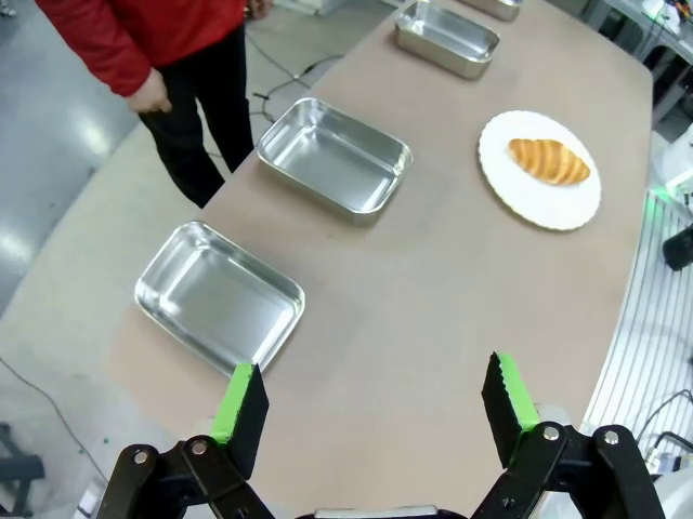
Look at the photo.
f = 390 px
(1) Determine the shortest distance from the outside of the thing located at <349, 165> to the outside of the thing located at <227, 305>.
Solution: 3.9 inches
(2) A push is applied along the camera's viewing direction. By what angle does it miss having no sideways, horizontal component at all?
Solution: 20°
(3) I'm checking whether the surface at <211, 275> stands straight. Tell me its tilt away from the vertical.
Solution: 84°
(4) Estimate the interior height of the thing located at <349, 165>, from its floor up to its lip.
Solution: 2.0 inches
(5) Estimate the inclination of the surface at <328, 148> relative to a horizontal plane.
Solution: 2°
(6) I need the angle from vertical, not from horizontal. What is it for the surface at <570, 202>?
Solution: 83°
